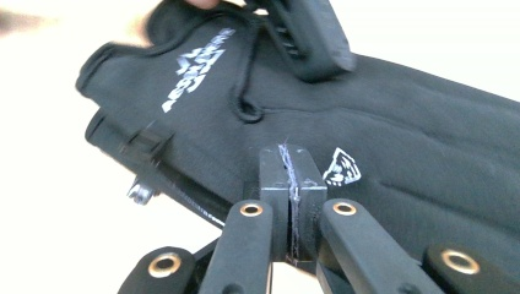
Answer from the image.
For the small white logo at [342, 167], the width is 1.8 centimeters.
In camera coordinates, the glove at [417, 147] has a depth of 14.8 centimeters.
